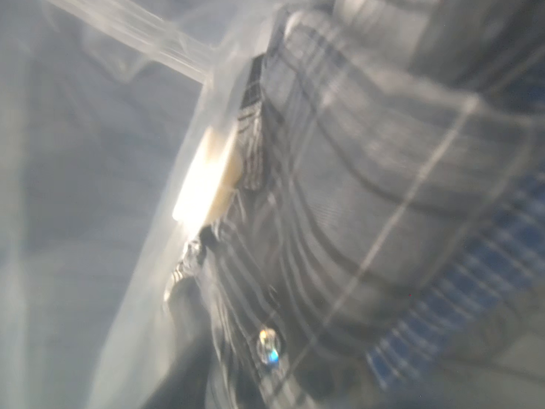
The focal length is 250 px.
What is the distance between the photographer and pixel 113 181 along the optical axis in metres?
0.404

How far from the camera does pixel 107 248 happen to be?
0.416 m

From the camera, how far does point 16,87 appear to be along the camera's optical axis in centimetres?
35.5

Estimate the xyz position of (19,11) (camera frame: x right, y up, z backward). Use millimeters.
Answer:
(-346, 247, -345)

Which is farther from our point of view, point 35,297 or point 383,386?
point 35,297

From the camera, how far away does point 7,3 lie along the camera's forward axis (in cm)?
34.1

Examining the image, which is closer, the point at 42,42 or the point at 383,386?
the point at 383,386

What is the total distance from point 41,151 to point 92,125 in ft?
0.247

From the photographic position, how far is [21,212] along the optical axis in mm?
368

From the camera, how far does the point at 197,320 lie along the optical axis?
16.8 centimetres

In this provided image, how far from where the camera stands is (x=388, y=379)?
0.086 meters

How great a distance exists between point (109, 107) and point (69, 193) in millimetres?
136

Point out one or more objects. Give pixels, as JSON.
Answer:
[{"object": "plaid shirt", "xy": [396, 171]}]

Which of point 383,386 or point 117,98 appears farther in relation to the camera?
point 117,98

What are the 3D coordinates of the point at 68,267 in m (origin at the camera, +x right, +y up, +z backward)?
(-0.316, -0.091, -0.401)

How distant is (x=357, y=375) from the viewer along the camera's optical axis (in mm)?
81

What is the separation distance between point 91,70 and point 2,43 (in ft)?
0.337

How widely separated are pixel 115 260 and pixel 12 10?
35.4cm
